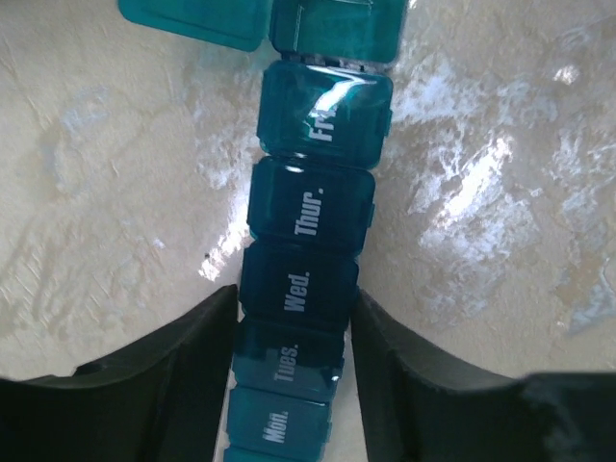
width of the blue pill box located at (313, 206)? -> To fit around the blue pill box located at (313, 206), the fingers should spread 2.6 cm.
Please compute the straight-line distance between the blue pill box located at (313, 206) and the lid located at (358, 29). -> The lid located at (358, 29) lies at a distance from the blue pill box located at (313, 206) of about 5.4 cm.
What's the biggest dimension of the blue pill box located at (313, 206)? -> A ruler laid along the blue pill box located at (313, 206) would read about 3.9 cm.
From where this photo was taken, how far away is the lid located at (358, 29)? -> The distance between the lens and the lid located at (358, 29) is 10.9 cm.
